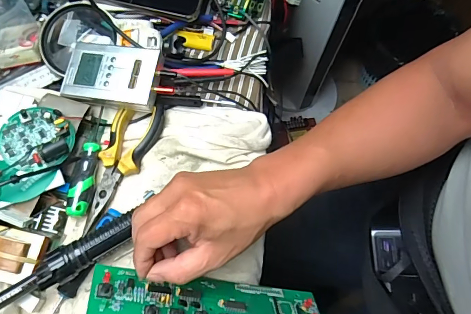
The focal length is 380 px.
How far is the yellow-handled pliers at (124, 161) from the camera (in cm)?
40.4
